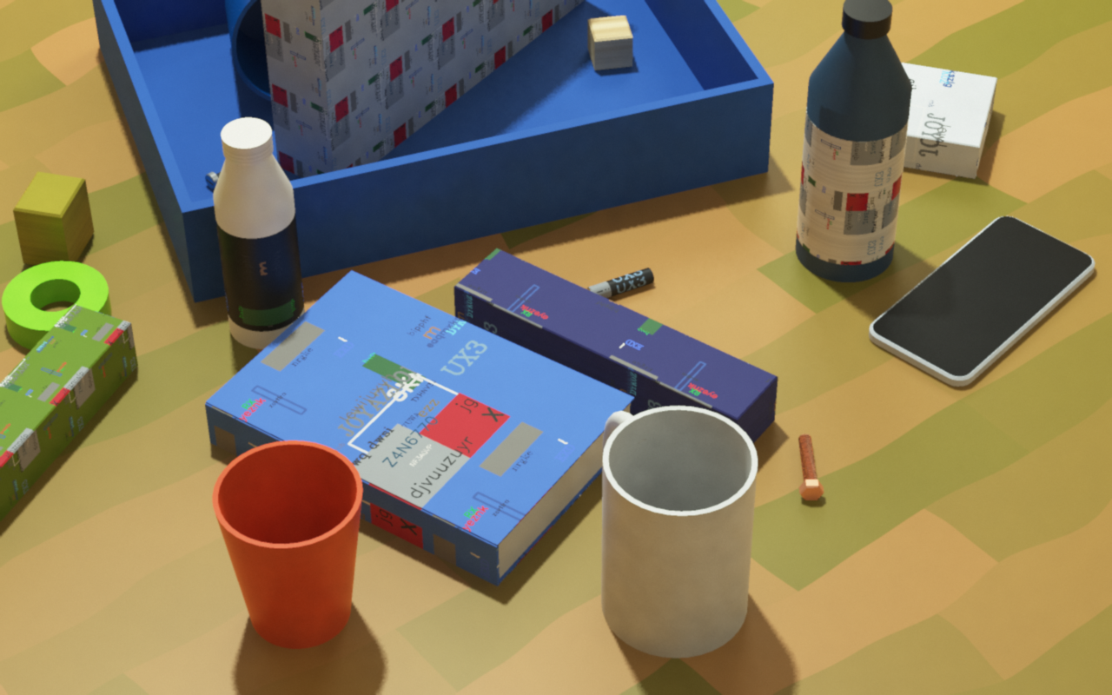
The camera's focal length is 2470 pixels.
closest to lens, the box at 612,343 or the block at 610,43 = box
width of the block at 610,43 in scene (m) = 0.03
